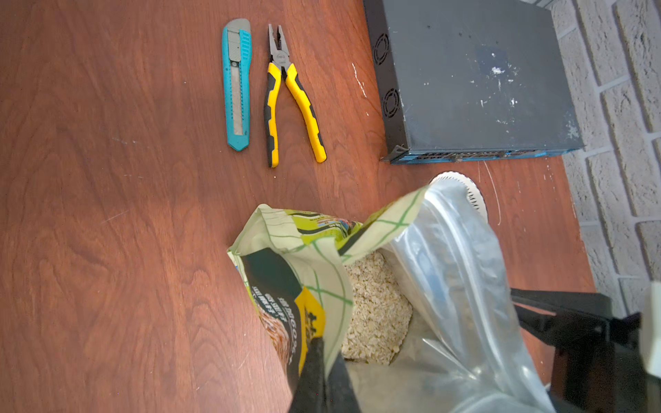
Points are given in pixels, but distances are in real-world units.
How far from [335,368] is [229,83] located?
30.0 cm

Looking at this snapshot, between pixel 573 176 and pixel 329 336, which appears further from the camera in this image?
pixel 573 176

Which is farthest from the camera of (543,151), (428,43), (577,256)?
(577,256)

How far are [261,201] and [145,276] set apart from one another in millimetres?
136

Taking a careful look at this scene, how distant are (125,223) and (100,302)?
0.237ft

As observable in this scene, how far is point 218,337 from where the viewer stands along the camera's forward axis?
0.250 m

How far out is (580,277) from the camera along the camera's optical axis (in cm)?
49.4

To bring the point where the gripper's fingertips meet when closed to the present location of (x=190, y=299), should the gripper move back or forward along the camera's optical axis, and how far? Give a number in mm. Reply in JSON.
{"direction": "forward", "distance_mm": 150}

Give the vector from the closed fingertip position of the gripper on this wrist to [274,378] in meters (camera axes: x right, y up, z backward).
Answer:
(-0.058, -0.126, -0.168)

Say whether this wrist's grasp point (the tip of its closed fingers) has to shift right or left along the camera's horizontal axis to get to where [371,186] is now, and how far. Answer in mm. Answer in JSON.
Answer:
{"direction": "right", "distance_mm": 67}

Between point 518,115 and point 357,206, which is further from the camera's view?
point 518,115

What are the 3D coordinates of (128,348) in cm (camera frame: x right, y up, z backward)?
(-19.1, -12.2, -22.3)

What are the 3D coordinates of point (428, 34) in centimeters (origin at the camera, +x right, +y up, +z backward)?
(15.9, 25.9, -35.8)

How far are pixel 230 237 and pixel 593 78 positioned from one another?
0.773 m

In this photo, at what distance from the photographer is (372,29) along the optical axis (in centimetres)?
36.2

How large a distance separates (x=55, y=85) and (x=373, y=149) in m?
0.362

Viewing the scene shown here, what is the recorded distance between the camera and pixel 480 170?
0.425 meters

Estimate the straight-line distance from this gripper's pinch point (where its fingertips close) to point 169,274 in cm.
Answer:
22.0

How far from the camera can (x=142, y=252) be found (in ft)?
0.777

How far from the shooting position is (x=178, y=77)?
0.270 meters

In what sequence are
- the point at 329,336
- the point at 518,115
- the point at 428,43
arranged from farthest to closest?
the point at 518,115 > the point at 428,43 > the point at 329,336

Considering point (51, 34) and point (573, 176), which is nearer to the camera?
point (51, 34)

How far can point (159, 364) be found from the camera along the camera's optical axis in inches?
9.04

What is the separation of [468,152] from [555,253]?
0.319m

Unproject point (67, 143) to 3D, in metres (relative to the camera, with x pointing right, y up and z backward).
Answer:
(-0.253, 0.064, -0.228)

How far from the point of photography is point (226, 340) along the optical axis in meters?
0.252

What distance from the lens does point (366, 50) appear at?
14.51 inches
